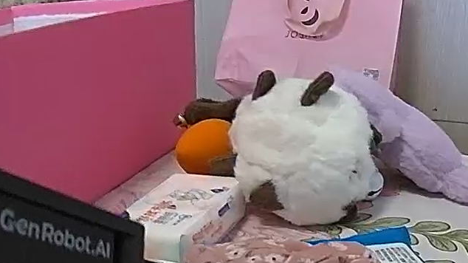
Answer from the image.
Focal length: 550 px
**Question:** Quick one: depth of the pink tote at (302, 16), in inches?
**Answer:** 36.4 in

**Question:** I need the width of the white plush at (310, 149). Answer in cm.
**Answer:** 7.0 cm

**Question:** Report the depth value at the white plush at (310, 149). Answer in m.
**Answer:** 0.268 m

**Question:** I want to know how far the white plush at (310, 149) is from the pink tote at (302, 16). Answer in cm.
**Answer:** 72.6 cm

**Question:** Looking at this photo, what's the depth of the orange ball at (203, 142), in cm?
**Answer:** 32.7 cm

